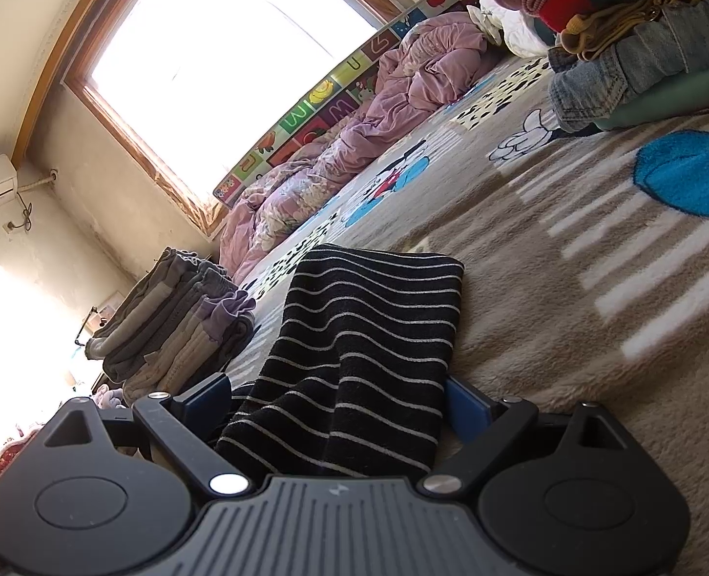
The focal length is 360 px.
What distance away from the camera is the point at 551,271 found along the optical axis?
15.2 cm

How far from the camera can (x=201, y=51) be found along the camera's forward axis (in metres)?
1.522

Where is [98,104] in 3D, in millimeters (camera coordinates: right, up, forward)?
(-1568, 1158, 1628)

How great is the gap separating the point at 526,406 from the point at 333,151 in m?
1.378

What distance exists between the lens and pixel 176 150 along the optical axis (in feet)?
5.915

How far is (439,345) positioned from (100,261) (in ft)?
8.568

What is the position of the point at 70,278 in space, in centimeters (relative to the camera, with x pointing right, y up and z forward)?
(-178.3, 6.8, 178.5)

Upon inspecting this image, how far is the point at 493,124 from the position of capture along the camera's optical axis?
1.436 ft

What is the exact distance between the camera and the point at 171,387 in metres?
0.488

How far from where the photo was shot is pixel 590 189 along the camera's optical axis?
0.168m

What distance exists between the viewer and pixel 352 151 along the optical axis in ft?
4.168

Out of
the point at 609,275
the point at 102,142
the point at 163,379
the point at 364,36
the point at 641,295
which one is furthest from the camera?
the point at 102,142

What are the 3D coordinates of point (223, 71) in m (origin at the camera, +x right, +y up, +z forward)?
(-0.670, 1.140, 1.573)

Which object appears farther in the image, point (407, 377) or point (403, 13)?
point (403, 13)

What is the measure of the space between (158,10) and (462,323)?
7.575 feet

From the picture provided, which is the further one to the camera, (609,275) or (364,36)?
(364,36)

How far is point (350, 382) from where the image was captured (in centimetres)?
13.3

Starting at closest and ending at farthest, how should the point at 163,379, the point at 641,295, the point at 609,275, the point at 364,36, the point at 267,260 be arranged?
1. the point at 641,295
2. the point at 609,275
3. the point at 163,379
4. the point at 267,260
5. the point at 364,36

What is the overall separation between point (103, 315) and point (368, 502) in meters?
2.294

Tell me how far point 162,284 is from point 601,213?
0.544 metres

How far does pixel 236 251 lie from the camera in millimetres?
1624

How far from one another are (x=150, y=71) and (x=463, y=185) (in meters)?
2.113

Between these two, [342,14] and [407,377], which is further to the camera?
[342,14]
